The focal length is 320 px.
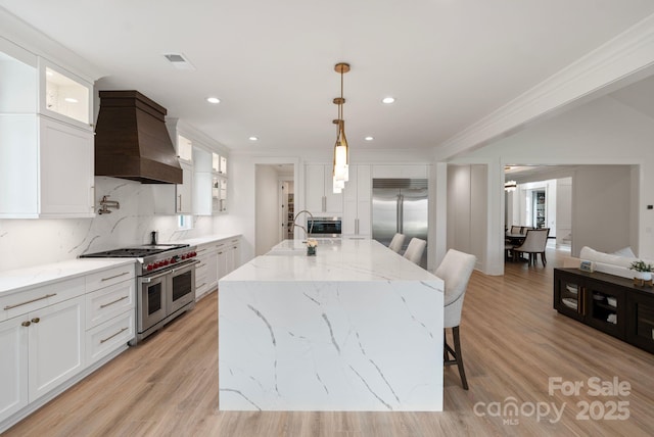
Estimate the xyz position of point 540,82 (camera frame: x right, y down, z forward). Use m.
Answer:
(2.08, -1.33, 3.09)

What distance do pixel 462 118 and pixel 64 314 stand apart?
4699 millimetres

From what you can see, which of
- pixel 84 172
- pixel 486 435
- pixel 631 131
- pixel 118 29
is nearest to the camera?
pixel 486 435

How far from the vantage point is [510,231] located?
33.1 feet

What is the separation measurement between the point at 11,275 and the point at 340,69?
2916 millimetres

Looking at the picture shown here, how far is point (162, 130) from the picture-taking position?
12.2 ft

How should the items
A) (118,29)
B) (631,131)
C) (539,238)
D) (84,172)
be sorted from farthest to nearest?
1. (539,238)
2. (631,131)
3. (84,172)
4. (118,29)

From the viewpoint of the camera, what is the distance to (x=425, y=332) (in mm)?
2016

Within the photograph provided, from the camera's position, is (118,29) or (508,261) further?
(508,261)

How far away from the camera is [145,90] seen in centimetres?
332

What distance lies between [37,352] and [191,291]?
6.75 feet

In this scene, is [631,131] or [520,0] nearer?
[520,0]

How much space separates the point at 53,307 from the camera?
2115 millimetres

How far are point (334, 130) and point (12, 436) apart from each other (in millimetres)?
4456

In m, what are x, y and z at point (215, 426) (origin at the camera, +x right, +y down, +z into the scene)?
(-0.67, 1.24, 1.88)

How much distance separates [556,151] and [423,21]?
18.1ft

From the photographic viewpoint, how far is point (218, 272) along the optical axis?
16.7ft

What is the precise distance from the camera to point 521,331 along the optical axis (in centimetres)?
342

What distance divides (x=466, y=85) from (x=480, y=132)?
1.58 m

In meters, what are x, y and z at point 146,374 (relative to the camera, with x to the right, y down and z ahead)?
(-1.44, 1.24, 2.52)

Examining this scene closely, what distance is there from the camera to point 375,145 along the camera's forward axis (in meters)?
6.00

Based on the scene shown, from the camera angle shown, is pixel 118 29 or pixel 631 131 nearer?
pixel 118 29

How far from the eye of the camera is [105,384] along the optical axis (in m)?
2.38
